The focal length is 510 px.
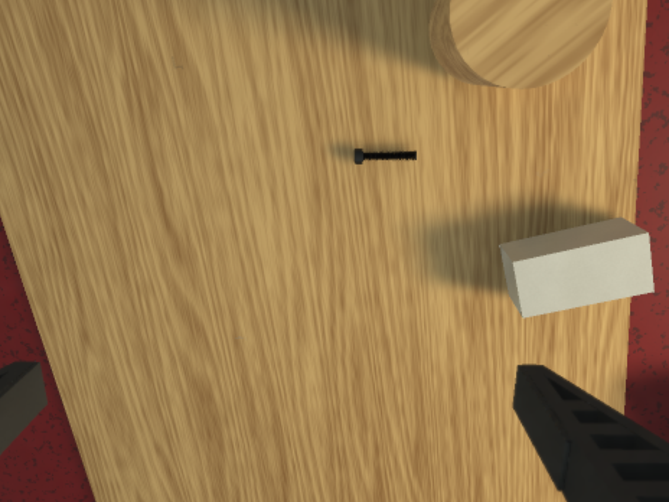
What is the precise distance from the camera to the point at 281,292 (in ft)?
0.730

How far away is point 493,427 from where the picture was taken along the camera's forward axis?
9.33 inches

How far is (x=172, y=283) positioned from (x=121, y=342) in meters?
0.041

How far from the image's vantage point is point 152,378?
0.242m

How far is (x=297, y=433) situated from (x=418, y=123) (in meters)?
0.155

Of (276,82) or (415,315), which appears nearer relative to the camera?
(276,82)

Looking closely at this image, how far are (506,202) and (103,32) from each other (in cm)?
17.0

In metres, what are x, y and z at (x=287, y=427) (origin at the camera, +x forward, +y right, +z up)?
(0.246, -0.022, -0.085)

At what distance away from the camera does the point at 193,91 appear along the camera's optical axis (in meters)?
0.197

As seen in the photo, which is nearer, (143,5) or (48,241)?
(143,5)

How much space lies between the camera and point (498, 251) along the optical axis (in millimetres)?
209

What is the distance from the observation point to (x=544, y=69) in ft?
0.447

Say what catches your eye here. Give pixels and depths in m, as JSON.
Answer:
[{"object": "cylinder", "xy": [519, 22], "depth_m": 0.133}, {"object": "bolt", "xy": [382, 156], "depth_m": 0.195}, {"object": "block", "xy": [577, 267], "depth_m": 0.187}]

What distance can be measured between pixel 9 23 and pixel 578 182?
0.228 metres

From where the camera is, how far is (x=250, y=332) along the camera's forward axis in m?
0.230

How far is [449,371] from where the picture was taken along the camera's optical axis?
9.02 inches

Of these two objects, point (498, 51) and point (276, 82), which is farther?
point (276, 82)

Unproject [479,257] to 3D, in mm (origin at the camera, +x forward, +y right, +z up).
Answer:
(211, 60, -3)
